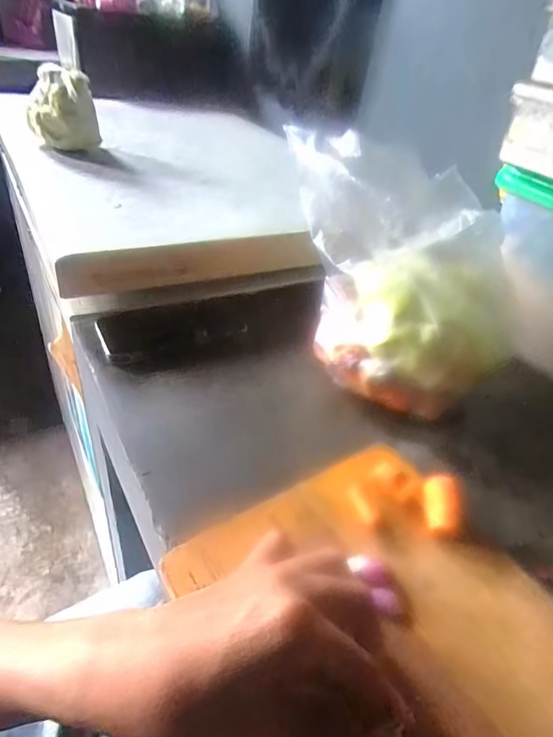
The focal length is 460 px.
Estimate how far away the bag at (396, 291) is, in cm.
42.2
